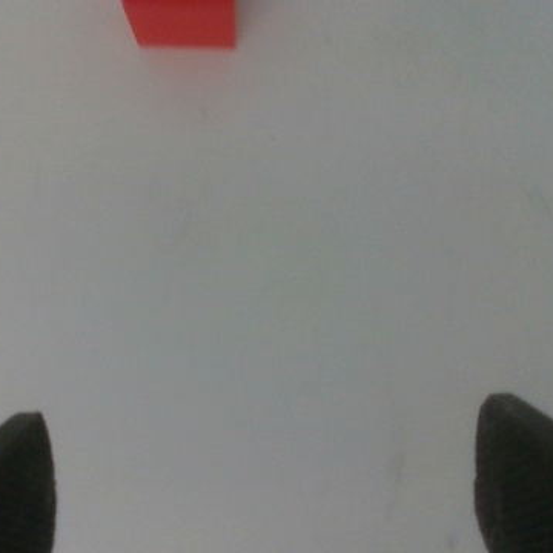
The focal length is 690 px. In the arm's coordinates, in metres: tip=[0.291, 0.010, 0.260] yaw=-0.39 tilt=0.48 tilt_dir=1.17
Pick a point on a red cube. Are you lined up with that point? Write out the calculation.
Red cube: pixel (171, 22)
Going straight down, the gripper lands at: (262, 379)
Error right in the picture ≈ -0.036 m
Error up in the picture ≈ 0.169 m
Picture right, in the arm's axes = (cos(yaw), sin(yaw)) = (cos(-0.39), sin(-0.39)) = (0.925, -0.380)
Picture up, in the arm's axes = (-sin(yaw), cos(yaw)) = (0.380, 0.925)
Move = error right × picture right + error up × picture up = -0.036 × (0.925, -0.380) + 0.169 × (0.380, 0.925) = (0.031, 0.170) m
Target = tip + move = (0.291, 0.010) + (0.031, 0.170) = (0.322, 0.180) m
Length of the move = √(0.031² + 0.170²) = 0.173 m
Lined up (within 0.02 m)? 0.173 ≥ 0.02, so no
